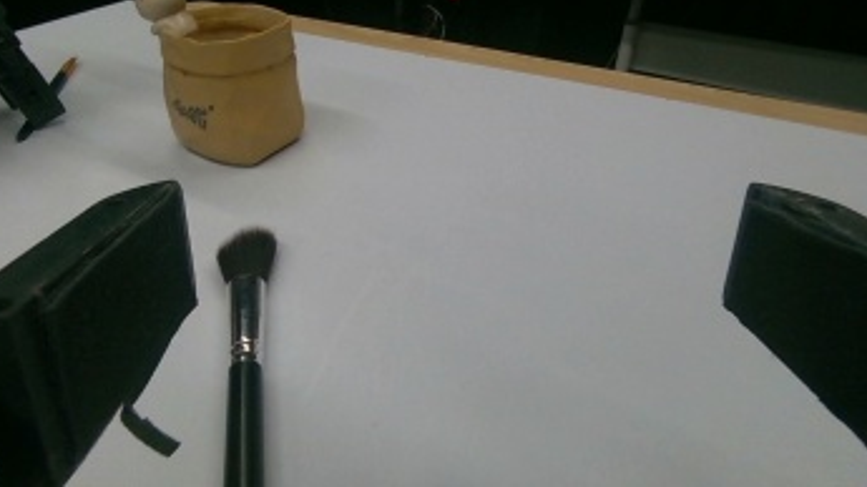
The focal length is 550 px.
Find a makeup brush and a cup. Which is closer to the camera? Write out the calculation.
Makeup brush: at (245, 362), depth ≈ 19.3 cm
Cup: at (232, 86), depth ≈ 29.8 cm
Compare the depths: 19.3 < 29.8
Closer to the camera: makeup brush
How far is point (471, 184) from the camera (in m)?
0.31
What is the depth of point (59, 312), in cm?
5.7
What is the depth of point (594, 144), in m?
0.35
